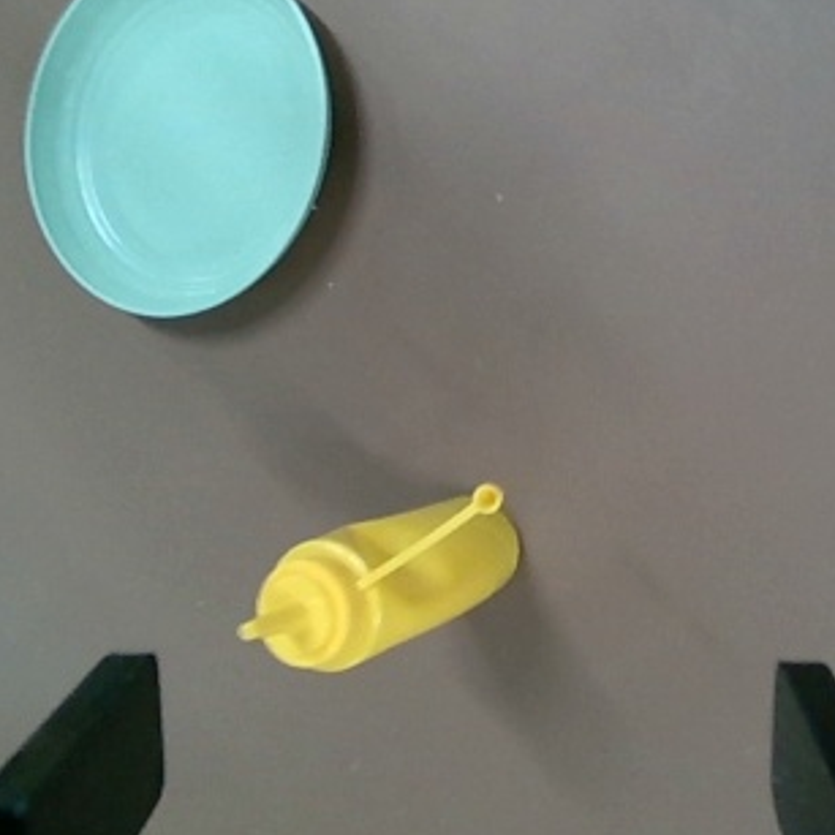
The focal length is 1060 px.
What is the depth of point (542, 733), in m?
0.493
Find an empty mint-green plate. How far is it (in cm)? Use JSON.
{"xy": [175, 129], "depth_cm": 57.3}
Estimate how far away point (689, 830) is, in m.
0.465
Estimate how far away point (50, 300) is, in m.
0.613
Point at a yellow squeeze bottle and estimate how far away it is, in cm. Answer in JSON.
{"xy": [390, 583], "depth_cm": 37.4}
